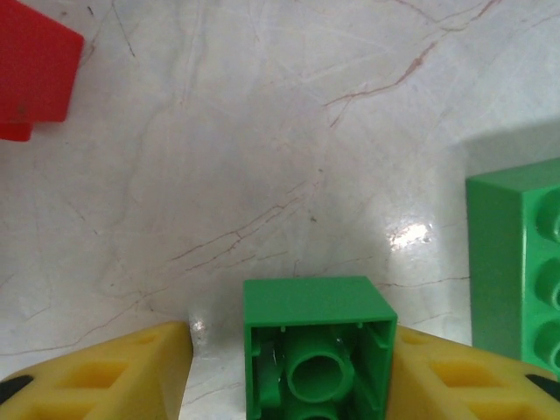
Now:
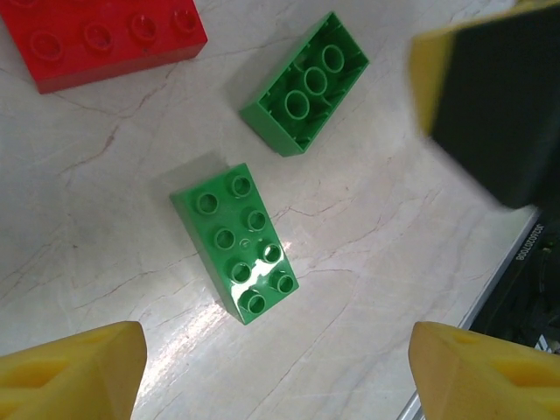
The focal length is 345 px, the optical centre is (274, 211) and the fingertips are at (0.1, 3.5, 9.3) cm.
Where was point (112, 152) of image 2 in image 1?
[410, 87]
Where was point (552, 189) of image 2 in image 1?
out of view
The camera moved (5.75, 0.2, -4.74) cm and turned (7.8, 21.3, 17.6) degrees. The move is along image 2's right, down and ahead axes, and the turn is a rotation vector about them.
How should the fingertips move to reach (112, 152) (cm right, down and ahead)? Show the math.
Match in image 1: (410, 87)
Lens distortion: small
With the camera's turn undone = (410, 87) rotated by (-7.8, -21.3, -17.6) degrees = (242, 130)
Shift in x = 242 − 112 = 130 px
Pixels from centre = 242 − 274 = -32 px
Depth = (focal length × move right − pixels from centre × move ahead) ÷ shift = (345 × 5.75 − (-32) × (-4.74)) ÷ 130 = (1983.75 − 151.68) ÷ 130 = 1832.07 ÷ 130 = 14.1 cm
Right of the camera = (x − centre x) × depth ÷ focal length = (112 − 274) × 14.1 ÷ 345 = -6.6 cm
Down from the camera = (y − centre y) × depth ÷ focal length = (152 − 211) × 14.1 ÷ 345 = -2.4 cm
Offset = (right, down, depth) − fingertips = (-6.6, -2.4, 14.1) − (0.1, 3.5, 9.3) = (-6.7, -5.9, 4.8) cm
If I closed now, would that point be between the fingertips? no
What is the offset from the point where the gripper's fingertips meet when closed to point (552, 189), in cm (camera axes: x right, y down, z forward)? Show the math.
Match in image 1: out of view, so can't triangulate
Estimated depth ≈ 9.8 cm
Right of the camera = (x − centre x) × depth ÷ focal length = (552 − 274) × 9.8 ÷ 345 = 7.9 cm
Down from the camera = (y − centre y) × depth ÷ focal length = (189 − 211) × 9.8 ÷ 345 = -0.6 cm
Offset = (right, down, depth) − fingertips = (7.9, -0.6, 9.8) − (0.1, 3.5, 9.3) = (7.8, -4.1, 0.5) cm
If I closed now, would that point be between the fingertips? no
